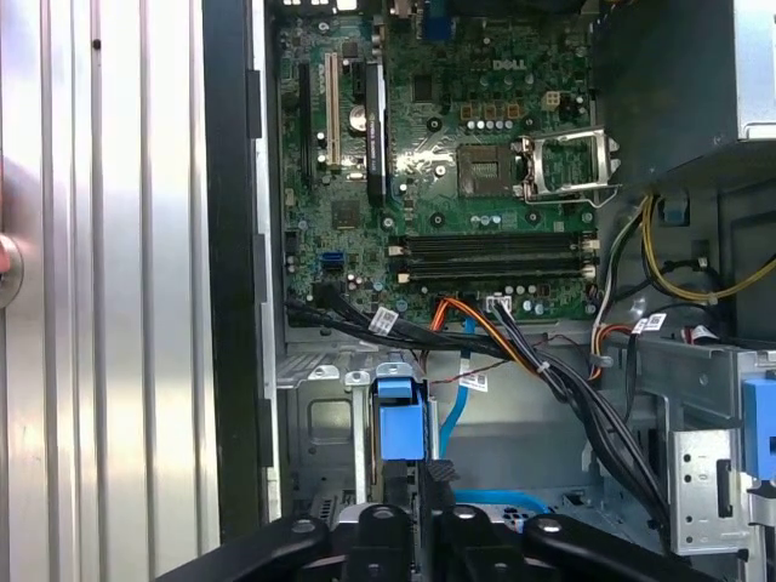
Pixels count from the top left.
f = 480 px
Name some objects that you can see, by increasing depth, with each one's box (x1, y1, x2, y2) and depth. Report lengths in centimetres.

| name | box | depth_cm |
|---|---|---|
| blue plastic latch | [743, 378, 776, 480] | 22.5 |
| blue plastic latch | [377, 378, 412, 399] | 23.1 |
| blue plastic latch | [380, 403, 426, 461] | 23.7 |
| black cable bundle | [496, 306, 669, 550] | 29.8 |
| black cable bundle | [286, 286, 503, 359] | 32.5 |
| blue cable | [439, 318, 475, 458] | 32.6 |
| yellow cable | [643, 195, 776, 303] | 35.0 |
| metal CPU socket bracket | [512, 127, 621, 201] | 37.4 |
| green motherboard | [279, 15, 595, 323] | 37.7 |

